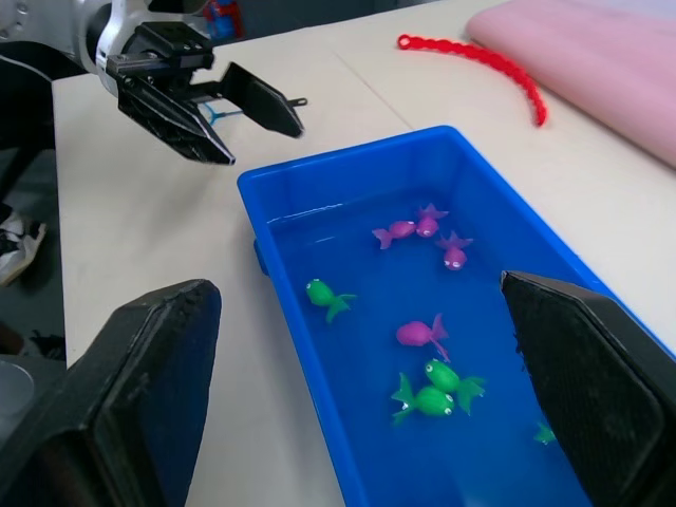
i need the depth for point 432,177
(Unit: mm)
=> around 375 mm
Depth to the fish at 419,334, please. (Unit: mm)
=> around 282 mm
What is the distance between point 521,119 and the fish at 419,334, measured point to point? (Unit: mm)
=> around 356 mm
